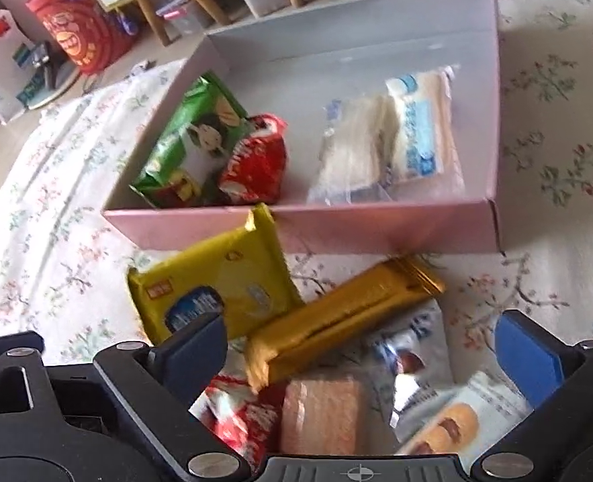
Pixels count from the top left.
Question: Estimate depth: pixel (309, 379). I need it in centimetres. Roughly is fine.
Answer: 23cm

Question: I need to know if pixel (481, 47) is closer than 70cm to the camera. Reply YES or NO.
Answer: YES

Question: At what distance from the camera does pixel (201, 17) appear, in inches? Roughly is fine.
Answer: 50in

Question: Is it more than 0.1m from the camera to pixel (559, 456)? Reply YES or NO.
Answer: NO

